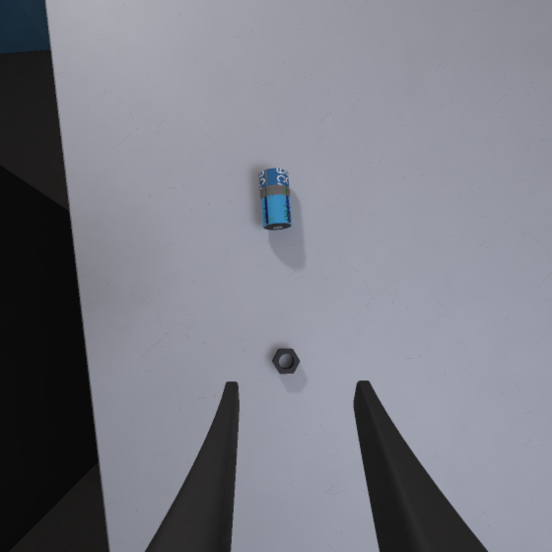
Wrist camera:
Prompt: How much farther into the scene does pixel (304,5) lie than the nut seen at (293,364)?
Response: roughly 66 millimetres

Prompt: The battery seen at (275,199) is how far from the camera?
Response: roughly 409 millimetres

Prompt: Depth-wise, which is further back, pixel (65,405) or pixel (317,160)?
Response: pixel (65,405)

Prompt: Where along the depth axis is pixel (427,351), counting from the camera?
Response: roughly 440 millimetres

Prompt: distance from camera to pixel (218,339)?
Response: roughly 418 millimetres

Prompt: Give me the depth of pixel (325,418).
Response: roughly 419 millimetres

